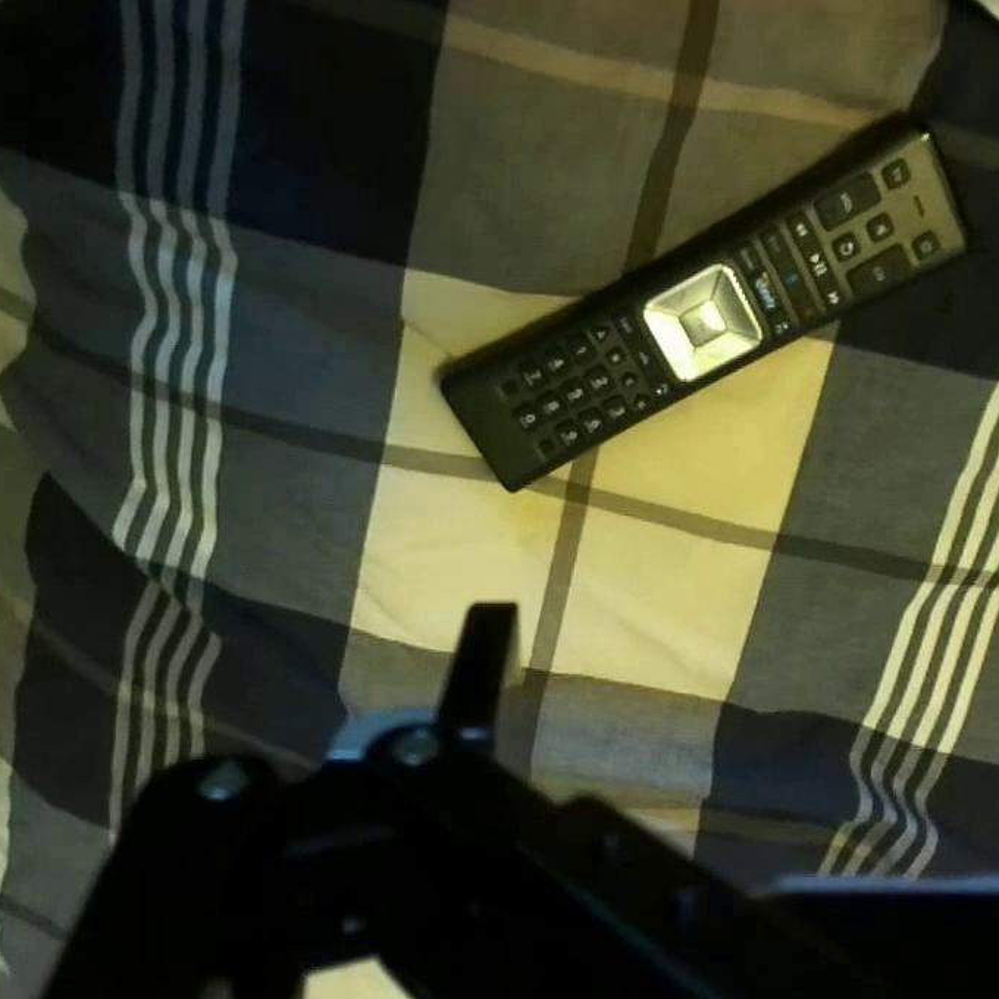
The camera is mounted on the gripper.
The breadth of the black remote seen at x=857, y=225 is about 0.047 meters.
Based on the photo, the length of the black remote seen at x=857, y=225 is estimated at 0.185 meters.
